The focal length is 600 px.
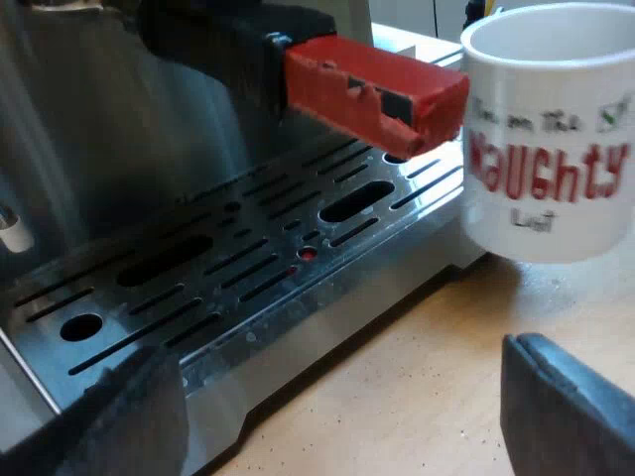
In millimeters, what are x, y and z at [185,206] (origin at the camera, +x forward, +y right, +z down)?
(362, -84, -28)

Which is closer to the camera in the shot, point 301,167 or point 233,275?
point 233,275

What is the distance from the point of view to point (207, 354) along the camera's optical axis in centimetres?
26.3

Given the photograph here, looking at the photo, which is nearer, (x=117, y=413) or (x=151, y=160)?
(x=117, y=413)

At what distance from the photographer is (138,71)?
0.31m

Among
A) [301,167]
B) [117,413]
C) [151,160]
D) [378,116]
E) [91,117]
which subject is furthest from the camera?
[301,167]

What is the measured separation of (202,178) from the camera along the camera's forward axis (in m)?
0.37

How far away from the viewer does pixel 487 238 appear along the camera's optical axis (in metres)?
0.31

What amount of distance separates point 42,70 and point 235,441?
19.6 centimetres

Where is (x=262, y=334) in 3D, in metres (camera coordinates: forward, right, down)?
(0.275, -0.029, 0.037)

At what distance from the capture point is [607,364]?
31.7 cm

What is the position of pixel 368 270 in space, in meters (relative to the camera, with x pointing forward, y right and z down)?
(0.313, 0.022, 0.009)

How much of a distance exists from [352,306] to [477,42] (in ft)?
0.47

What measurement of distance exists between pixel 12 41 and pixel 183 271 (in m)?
0.13

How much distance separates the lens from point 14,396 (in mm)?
257

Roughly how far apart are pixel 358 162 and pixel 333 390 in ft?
0.51

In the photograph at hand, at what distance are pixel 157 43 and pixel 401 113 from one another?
107 millimetres

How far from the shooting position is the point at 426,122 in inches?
5.25

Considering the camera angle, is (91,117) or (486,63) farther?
(91,117)

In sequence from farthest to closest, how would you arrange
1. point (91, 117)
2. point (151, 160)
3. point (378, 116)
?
point (151, 160)
point (91, 117)
point (378, 116)

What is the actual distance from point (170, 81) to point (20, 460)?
0.28m

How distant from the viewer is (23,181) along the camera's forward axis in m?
0.29

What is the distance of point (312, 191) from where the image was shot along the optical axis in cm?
36.9
